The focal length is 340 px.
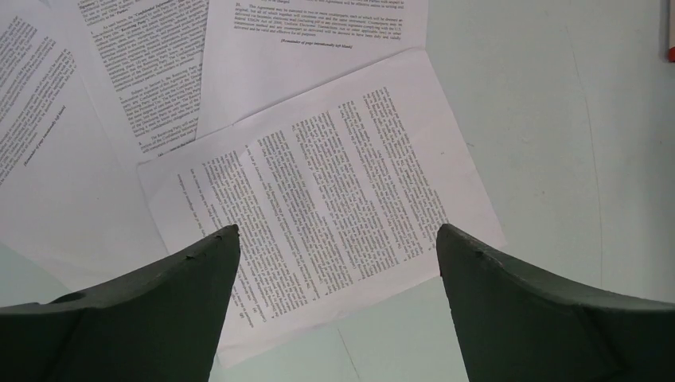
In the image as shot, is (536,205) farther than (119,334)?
Yes

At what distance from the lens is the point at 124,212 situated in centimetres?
32.4

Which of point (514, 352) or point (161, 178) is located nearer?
point (514, 352)

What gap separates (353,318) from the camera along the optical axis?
1.071 feet

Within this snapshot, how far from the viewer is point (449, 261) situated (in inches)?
5.25

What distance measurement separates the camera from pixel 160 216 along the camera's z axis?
0.32 m

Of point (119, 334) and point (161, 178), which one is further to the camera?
point (161, 178)

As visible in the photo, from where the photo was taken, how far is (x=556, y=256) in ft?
1.08

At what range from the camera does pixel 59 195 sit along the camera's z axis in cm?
32.4

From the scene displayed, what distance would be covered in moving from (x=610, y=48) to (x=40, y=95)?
0.55 metres

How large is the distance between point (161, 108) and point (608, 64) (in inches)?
17.18

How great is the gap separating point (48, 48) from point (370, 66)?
0.31 metres

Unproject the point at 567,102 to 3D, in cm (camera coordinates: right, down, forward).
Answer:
(22.2, -8.7, 33.1)

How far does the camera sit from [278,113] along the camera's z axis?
32.5 cm

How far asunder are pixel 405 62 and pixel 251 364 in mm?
325

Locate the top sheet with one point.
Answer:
(318, 191)

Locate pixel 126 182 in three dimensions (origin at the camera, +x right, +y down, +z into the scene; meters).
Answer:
(-0.203, -0.008, 0.324)

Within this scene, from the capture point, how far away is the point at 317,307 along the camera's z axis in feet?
1.07
